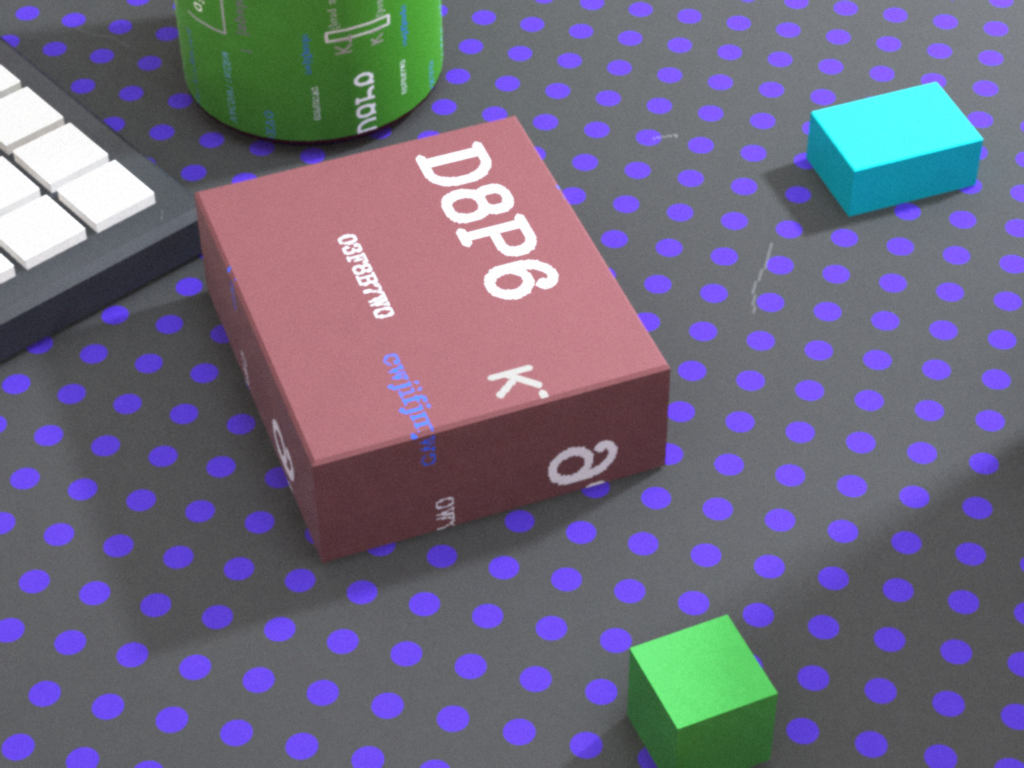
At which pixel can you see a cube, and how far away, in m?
[701,699], 0.420 m

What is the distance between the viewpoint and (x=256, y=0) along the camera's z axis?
53.5 cm

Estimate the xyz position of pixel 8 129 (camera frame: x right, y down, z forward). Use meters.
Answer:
(-0.120, -0.061, 0.547)

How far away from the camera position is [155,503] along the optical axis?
484mm

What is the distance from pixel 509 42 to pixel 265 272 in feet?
0.450

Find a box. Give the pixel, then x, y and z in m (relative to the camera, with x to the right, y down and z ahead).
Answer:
(430,335), at (-0.017, -0.010, 0.475)

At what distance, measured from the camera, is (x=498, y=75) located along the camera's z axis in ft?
1.931

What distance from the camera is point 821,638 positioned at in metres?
0.456

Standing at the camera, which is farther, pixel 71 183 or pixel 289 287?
pixel 71 183

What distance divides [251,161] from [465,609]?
6.04 inches

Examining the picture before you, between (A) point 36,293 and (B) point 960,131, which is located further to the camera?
(B) point 960,131

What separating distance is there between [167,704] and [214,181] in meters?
0.159

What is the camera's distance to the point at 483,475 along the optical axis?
1.542 ft

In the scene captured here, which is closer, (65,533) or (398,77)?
(65,533)

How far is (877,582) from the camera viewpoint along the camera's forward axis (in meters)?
0.466

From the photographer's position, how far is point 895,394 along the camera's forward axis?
0.505 metres

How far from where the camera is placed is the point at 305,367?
469 mm

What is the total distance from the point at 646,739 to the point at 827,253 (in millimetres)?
150

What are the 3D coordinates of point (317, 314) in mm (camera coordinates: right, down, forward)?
(-41, -15, 480)
